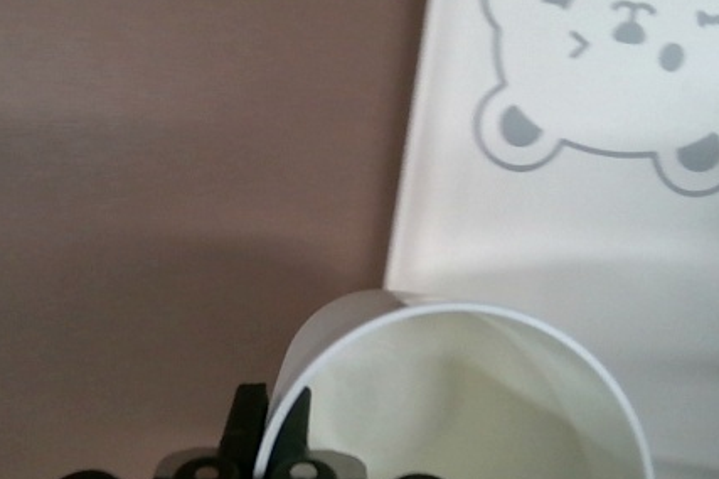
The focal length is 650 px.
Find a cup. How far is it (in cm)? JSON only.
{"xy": [468, 393], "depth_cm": 18.8}
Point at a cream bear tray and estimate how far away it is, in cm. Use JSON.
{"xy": [627, 154], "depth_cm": 22.0}
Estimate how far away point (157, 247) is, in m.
0.238
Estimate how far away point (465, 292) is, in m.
0.228
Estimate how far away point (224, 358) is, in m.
0.240
